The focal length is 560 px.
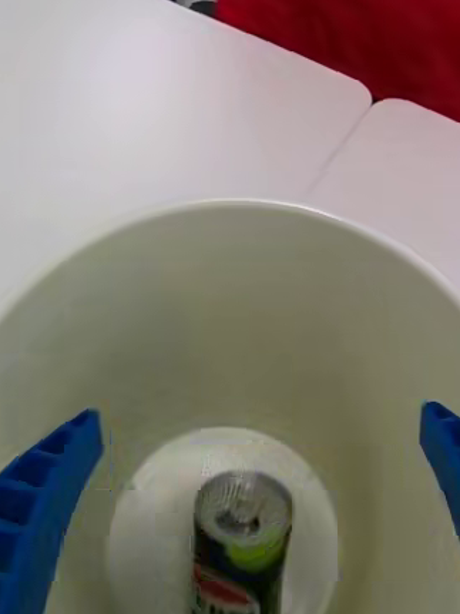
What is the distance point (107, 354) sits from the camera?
0.922ft

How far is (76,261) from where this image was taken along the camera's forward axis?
228mm

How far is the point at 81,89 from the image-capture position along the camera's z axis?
0.612m

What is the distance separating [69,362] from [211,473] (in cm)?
17.7

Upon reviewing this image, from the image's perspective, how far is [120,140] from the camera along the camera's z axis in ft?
1.884

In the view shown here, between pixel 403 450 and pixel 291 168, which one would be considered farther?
pixel 291 168

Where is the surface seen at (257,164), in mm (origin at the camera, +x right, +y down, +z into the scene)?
(28, -146, 562)

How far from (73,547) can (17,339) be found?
168mm

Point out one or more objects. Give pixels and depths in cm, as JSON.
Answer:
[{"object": "can", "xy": [238, 576], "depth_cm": 29.6}]

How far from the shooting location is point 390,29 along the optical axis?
615mm

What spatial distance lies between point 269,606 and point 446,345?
0.180m

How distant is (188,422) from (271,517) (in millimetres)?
120

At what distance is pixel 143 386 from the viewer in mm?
328

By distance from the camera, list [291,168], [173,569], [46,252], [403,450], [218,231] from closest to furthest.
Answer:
[218,231], [403,450], [173,569], [46,252], [291,168]

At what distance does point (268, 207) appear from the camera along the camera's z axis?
0.793 feet

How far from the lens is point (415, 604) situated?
0.255 m

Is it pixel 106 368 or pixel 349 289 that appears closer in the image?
pixel 349 289

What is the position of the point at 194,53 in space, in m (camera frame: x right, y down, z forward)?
(-0.043, -0.302, 0.649)
